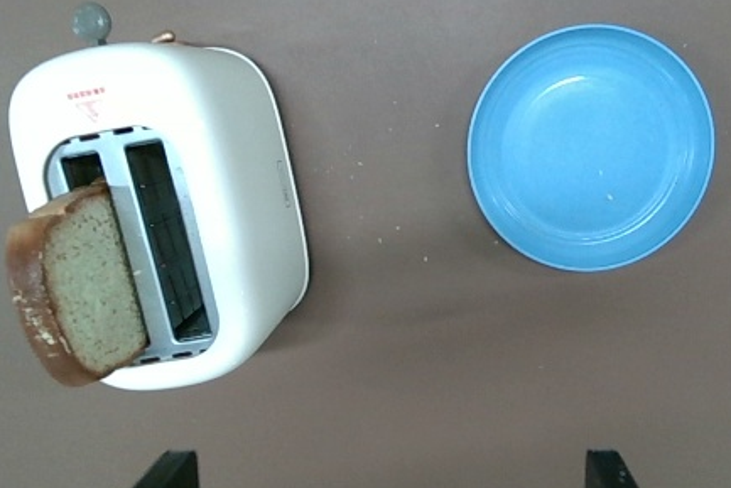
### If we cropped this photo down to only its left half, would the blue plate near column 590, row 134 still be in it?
no

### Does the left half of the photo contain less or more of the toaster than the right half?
more

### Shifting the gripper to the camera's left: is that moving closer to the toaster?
yes

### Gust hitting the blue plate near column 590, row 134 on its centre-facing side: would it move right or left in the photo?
right

